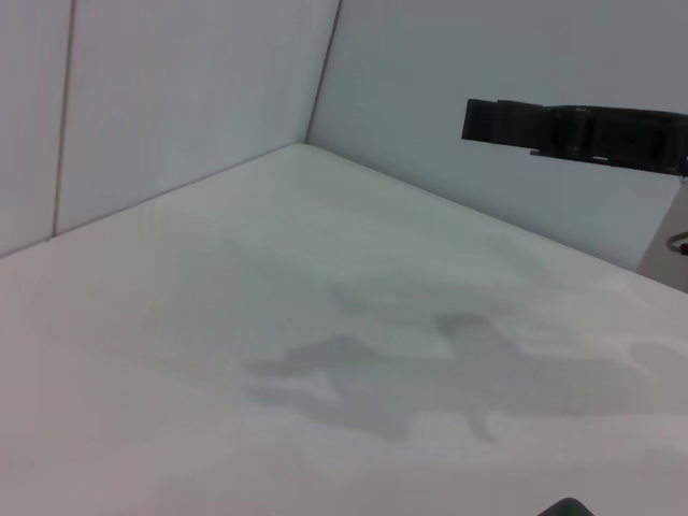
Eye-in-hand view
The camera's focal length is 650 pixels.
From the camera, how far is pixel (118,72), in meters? It's about 0.427 meters away.
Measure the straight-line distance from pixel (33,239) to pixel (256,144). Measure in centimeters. Straight line: 29.1 centimeters.
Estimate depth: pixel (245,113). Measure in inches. Approximately 24.2 inches.
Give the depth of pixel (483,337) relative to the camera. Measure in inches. Roughly 18.6 inches from the viewpoint.
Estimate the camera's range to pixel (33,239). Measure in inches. That's 16.5 inches.
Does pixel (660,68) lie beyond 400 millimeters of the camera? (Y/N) Y
